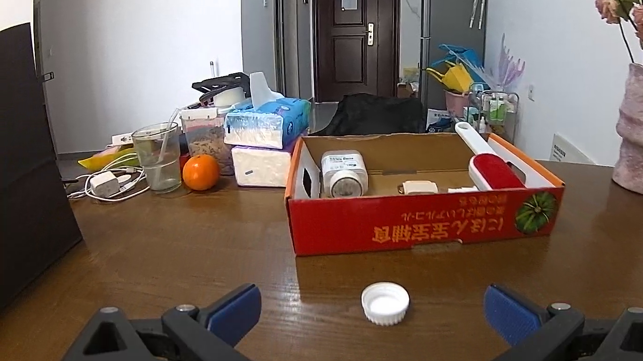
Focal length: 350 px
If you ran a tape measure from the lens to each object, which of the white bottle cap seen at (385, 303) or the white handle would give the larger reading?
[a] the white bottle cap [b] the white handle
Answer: [b] the white handle
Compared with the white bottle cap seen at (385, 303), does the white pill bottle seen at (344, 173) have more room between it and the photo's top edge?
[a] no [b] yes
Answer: [a] no
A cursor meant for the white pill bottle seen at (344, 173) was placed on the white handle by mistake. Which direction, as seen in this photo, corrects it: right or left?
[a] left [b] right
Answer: [a] left
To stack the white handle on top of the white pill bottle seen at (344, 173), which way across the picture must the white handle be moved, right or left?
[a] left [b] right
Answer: [a] left
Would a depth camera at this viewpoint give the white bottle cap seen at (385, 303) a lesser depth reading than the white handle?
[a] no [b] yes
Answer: [b] yes
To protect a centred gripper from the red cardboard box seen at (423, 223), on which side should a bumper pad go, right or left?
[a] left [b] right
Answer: [b] right
